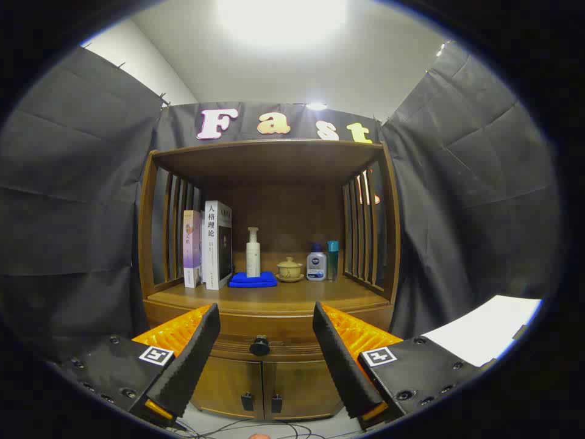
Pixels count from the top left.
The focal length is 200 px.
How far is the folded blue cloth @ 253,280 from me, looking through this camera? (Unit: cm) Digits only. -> 51.4
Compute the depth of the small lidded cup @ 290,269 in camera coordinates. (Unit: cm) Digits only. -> 56.4
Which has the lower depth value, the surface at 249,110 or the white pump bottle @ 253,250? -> white pump bottle @ 253,250
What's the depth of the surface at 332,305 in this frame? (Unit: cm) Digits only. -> 36.9
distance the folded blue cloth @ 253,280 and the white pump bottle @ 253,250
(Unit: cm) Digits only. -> 10.8
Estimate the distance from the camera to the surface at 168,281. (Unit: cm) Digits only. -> 42.2
